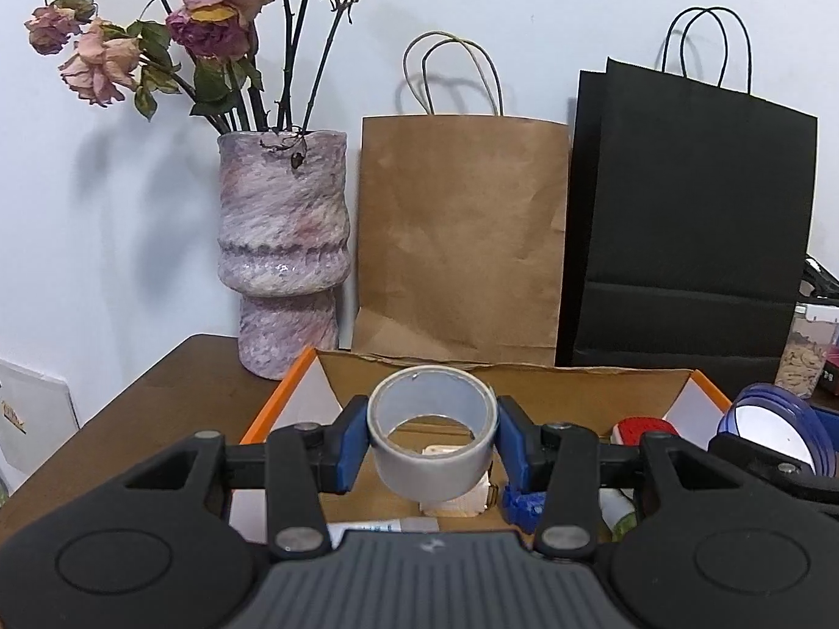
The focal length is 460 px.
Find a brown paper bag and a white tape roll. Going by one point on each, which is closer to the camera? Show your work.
Brown paper bag: at (462, 199), depth ≈ 41.7 cm
White tape roll: at (414, 392), depth ≈ 15.9 cm
Depths: 15.9 < 41.7
Answer: white tape roll
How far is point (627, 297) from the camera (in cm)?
38.3
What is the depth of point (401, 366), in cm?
35.3
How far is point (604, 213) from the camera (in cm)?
36.5
